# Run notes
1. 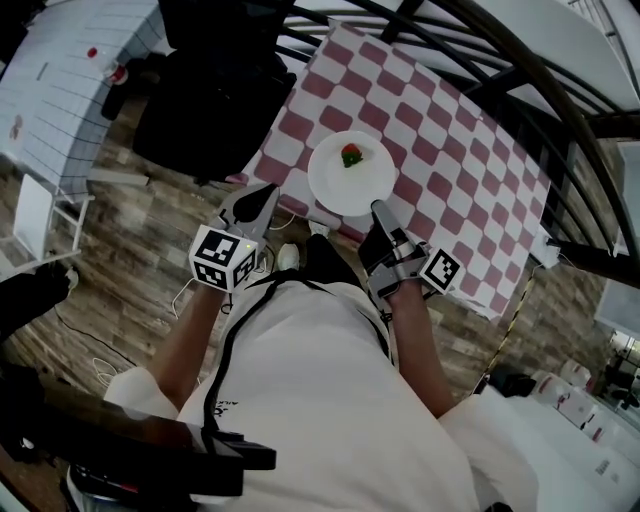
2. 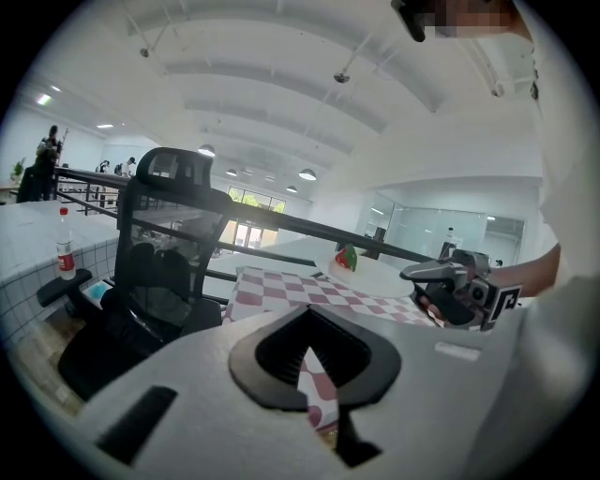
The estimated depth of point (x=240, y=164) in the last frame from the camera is 5.18 meters.
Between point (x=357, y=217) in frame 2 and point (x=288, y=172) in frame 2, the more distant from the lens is point (x=288, y=172) in frame 2.
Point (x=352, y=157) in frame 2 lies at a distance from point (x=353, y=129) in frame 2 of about 0.99 meters.
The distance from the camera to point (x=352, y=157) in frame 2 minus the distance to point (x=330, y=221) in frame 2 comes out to -1.05 meters.
